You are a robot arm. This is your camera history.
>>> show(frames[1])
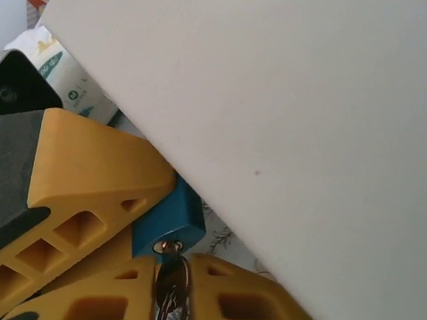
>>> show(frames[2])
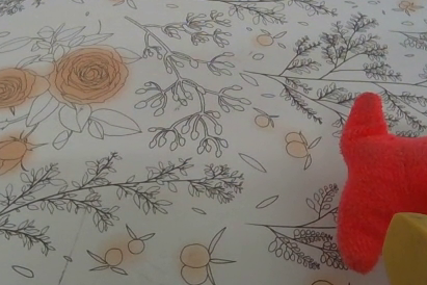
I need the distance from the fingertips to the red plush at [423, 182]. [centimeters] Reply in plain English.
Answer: About 9.1 cm.
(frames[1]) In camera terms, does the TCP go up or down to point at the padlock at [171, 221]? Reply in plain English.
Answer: Up from the camera's view.
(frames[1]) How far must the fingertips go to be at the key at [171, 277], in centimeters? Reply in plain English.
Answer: roughly 0.2 cm
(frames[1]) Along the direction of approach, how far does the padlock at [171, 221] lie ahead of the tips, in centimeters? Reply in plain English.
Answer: Approximately 0.8 cm.
